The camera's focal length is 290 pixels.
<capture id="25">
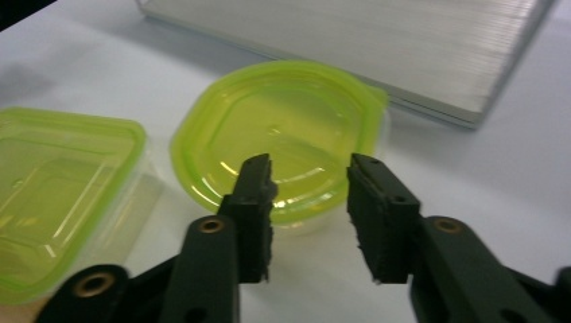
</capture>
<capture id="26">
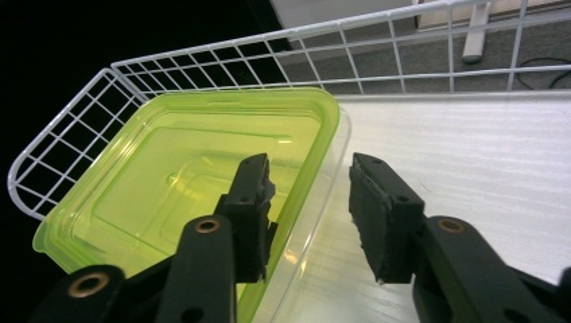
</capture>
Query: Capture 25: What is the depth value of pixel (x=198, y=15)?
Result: 324 millimeters, roughly.
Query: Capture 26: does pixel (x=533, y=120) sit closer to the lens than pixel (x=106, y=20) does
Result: yes
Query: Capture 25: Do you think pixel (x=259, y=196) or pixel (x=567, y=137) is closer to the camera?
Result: Pretty sure it's pixel (x=259, y=196).
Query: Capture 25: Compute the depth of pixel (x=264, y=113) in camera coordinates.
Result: Approximately 165 millimeters.
